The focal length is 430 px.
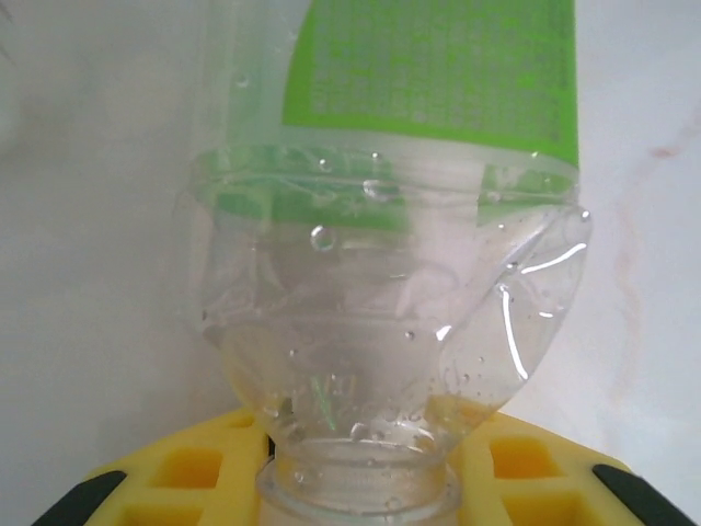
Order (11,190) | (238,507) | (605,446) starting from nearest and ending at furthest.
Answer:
(238,507), (11,190), (605,446)

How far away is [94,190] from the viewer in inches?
3.66

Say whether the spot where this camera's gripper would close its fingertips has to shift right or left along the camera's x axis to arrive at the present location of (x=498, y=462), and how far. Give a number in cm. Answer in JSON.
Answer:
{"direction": "right", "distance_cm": 2.1}

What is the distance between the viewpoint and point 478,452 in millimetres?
68

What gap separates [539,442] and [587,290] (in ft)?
0.241

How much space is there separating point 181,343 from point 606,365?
0.387 feet

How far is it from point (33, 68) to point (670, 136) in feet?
0.596

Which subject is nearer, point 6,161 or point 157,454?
point 157,454

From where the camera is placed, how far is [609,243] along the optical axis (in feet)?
0.429

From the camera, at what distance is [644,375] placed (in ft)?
0.427

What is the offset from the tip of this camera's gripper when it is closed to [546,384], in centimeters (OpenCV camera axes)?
(5.3, -0.1, 2.6)

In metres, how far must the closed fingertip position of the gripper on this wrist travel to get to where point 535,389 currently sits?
0.056

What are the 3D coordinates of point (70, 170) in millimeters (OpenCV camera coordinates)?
(-61, -20, 92)

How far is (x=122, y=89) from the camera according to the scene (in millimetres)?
96

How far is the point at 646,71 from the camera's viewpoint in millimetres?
141

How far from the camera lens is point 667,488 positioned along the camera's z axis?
0.129m

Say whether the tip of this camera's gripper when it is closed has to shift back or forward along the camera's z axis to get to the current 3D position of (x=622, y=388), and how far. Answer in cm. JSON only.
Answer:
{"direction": "forward", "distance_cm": 3.4}

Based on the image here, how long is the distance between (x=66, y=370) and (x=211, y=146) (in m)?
0.059

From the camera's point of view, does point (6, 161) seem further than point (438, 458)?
Yes

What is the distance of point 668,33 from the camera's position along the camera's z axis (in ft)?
0.477

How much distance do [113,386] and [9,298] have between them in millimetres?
27

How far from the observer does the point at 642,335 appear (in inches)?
5.16

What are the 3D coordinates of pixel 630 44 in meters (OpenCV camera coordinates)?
(0.092, -0.072, 0.140)

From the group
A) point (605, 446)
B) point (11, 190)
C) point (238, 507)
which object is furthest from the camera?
point (605, 446)

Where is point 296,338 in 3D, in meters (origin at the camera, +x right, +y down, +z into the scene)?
(-0.009, 0.012, 0.071)

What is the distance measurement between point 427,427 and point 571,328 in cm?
7.6

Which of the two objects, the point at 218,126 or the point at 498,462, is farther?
the point at 218,126
